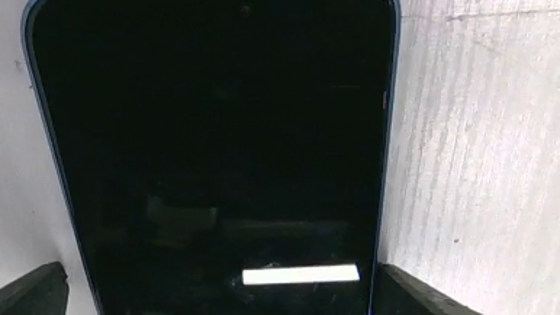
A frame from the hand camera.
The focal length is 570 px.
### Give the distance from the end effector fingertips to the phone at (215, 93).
5.5 centimetres

